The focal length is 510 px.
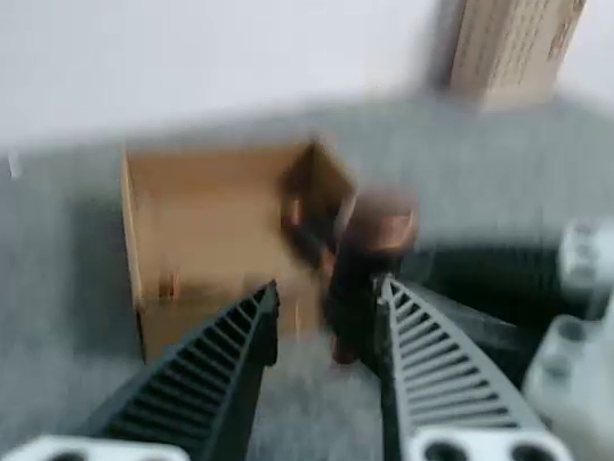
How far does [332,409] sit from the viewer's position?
26.9 cm

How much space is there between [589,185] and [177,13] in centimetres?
41.1

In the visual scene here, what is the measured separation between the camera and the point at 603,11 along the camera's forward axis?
0.716m

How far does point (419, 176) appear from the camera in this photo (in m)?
0.474

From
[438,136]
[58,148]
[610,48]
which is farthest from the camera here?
[610,48]

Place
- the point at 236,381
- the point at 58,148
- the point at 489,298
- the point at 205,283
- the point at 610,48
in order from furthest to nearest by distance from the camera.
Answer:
the point at 610,48 → the point at 58,148 → the point at 205,283 → the point at 489,298 → the point at 236,381

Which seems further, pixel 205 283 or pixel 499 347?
pixel 205 283

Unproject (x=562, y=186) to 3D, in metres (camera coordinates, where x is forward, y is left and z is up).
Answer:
(0.482, -0.239, 0.041)

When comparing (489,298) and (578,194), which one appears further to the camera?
(578,194)

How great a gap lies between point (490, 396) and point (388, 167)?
0.409 metres

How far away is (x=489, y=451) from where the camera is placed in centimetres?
7.3

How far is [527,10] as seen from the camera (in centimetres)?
56.7

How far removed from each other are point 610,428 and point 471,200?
36.2cm

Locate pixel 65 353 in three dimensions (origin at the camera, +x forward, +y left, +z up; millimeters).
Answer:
(281, 130, -66)

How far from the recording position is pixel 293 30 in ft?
1.701

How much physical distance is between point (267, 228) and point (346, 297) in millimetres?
239

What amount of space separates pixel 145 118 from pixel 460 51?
1.257ft

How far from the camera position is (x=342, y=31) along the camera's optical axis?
55.1cm

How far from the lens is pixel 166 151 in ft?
1.200

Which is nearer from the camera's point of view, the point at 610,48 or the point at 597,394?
the point at 597,394

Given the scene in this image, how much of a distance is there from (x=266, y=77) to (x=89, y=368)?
354 mm

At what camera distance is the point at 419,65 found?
0.639 meters

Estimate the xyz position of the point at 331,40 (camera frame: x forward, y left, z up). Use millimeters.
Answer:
(549, -26, 205)
